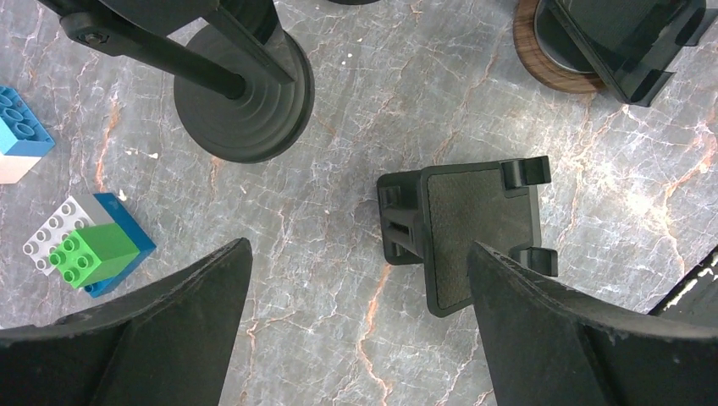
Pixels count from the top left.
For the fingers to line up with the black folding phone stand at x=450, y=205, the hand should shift 41 mm to the right.
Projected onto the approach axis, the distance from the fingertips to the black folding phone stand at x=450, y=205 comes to 25 mm.
